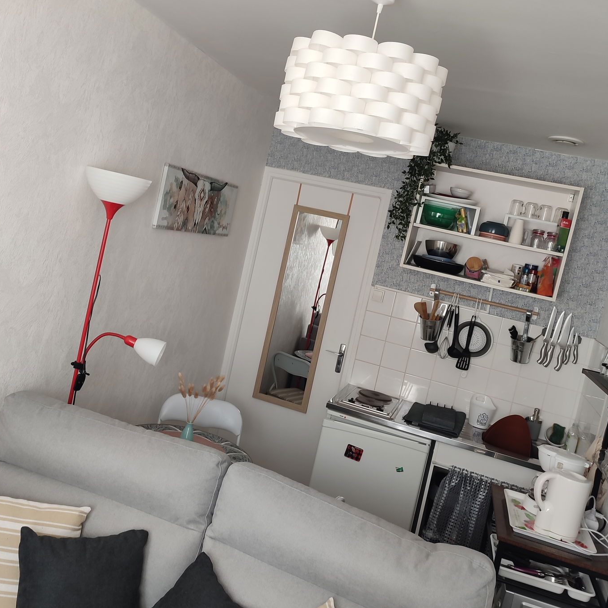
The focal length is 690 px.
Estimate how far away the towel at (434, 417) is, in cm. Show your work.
Endpoints: (408, 411), (463, 426)
True span ≈ 29.1 cm
Apparent span = √((463 − 408)² + (426 − 411)²) = 57 px
Distance = focal length × true span ÷ apparent span = 690 × 29.1 ÷ 57 = 352.3 cm
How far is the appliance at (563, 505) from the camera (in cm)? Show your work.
Endpoints: (569, 471), (550, 535)
True span ≈ 25.0 cm
Apparent span = √((569 − 550)² + (535 − 471)²) = 67 px
Distance = focal length × true span ÷ apparent span = 690 × 25.0 ÷ 67 = 257.5 cm
